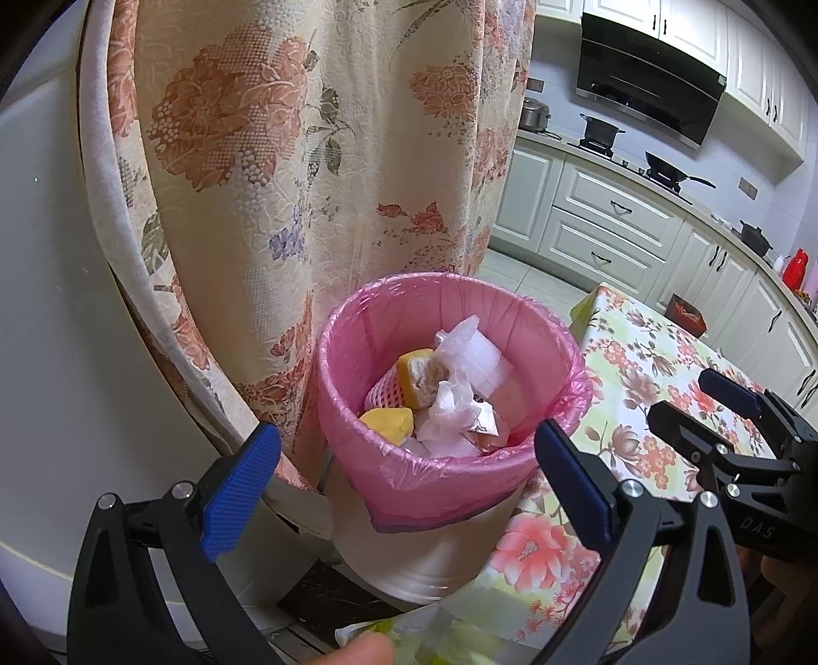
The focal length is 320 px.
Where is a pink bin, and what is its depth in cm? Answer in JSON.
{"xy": [396, 315], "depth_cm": 36.2}
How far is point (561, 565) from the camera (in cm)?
19.3
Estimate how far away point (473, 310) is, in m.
0.368
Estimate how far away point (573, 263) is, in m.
1.603
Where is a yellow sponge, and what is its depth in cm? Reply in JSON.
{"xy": [393, 423], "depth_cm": 29.5}
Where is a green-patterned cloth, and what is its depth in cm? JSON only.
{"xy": [643, 361], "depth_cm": 38.6}
